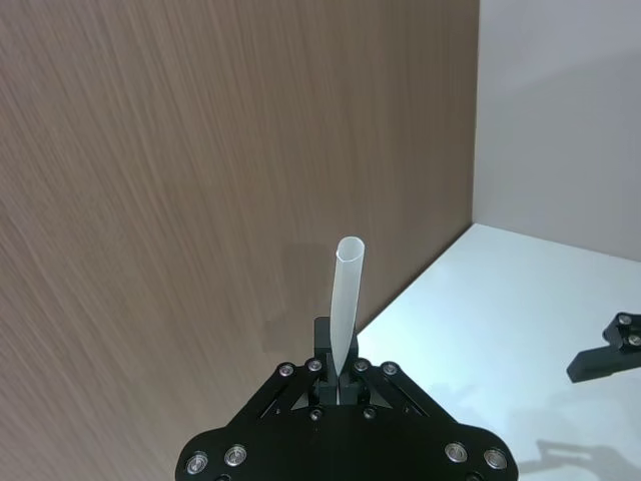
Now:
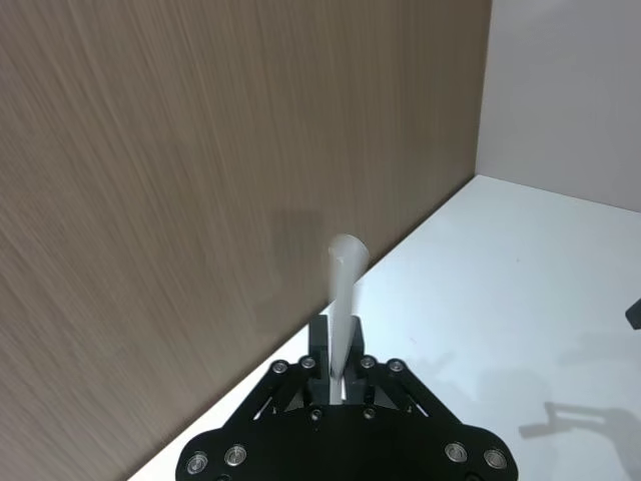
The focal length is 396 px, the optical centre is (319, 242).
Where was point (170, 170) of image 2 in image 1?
[208, 243]
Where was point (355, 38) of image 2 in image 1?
[359, 122]
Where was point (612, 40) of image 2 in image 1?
[583, 112]
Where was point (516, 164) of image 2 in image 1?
[509, 215]
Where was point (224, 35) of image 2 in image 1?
[253, 134]
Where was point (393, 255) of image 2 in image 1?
[397, 301]
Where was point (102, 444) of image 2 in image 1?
out of view
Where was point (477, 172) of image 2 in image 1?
[474, 221]
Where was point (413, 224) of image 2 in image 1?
[415, 272]
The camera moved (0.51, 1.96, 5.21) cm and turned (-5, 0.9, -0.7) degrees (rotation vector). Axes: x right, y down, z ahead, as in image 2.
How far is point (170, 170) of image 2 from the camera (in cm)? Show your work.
Same point in image 1: (208, 243)
Lens distortion: small
Without the rotation = (208, 243) rotated by (5, -0.9, 0.7) degrees = (201, 207)
Disparity in y = 207 − 170 = 37 px
Pixels from centre = 207 − 242 = -35 px
Depth = (focal length × move down − pixels from centre × move ahead) ÷ disparity = (396 × 1.96 − (-35) × 5.21) ÷ 37 = (776.16 − (-182.35)) ÷ 37 = 958.51 ÷ 37 = 25.9 cm
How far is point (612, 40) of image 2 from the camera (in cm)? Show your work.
Same point in image 1: (583, 112)
Lens distortion: small
Without the rotation = (583, 112) rotated by (5, -0.9, 0.7) degrees = (584, 77)
Disparity in y = 77 − 40 = 37 px
Pixels from centre = 77 − 242 = -165 px
Depth = (focal length × move down − pixels from centre × move ahead) ÷ disparity = (396 × 1.96 − (-165) × 5.21) ÷ 37 = (776.16 − (-859.65)) ÷ 37 = 1635.81 ÷ 37 = 44.2 cm
